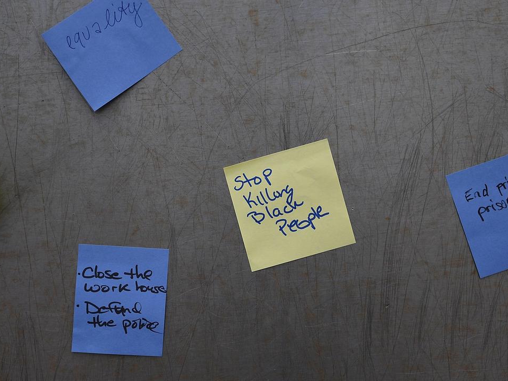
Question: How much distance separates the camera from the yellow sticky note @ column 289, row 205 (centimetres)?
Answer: 31.9

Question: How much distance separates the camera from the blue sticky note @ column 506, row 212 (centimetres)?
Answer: 31.9

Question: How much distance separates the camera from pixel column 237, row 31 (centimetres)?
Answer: 31.9

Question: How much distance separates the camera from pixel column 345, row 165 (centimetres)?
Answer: 31.8

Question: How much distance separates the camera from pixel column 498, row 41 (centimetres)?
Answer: 31.8

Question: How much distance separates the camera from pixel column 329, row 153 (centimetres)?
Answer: 31.8

